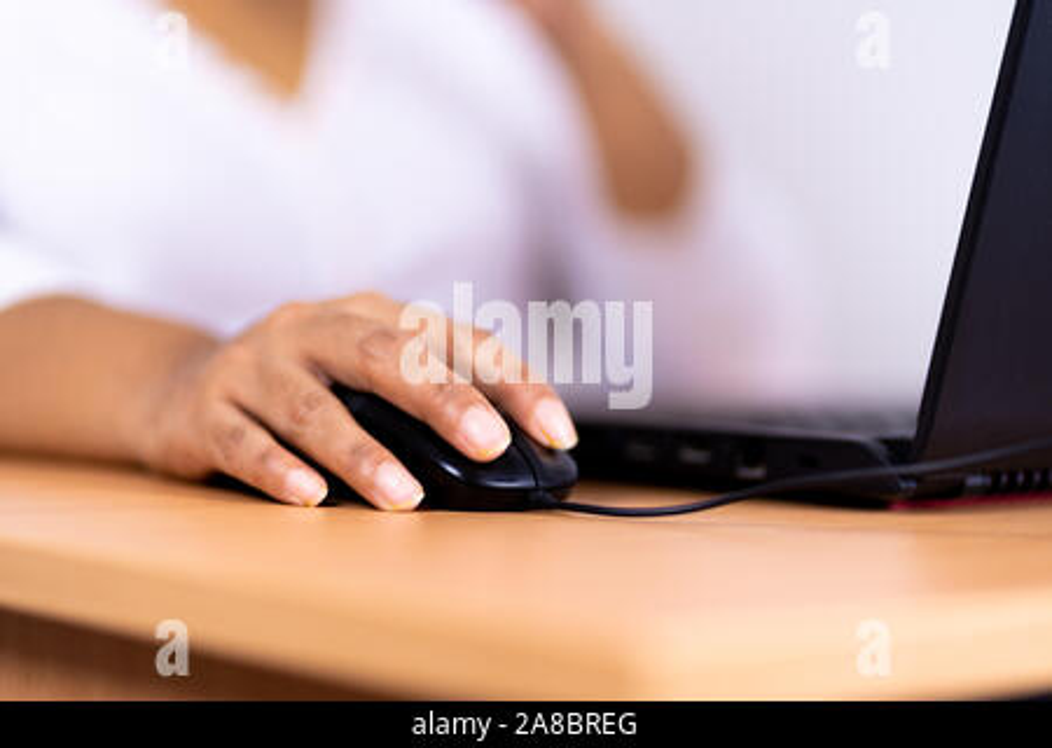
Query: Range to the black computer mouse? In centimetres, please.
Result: 68.7
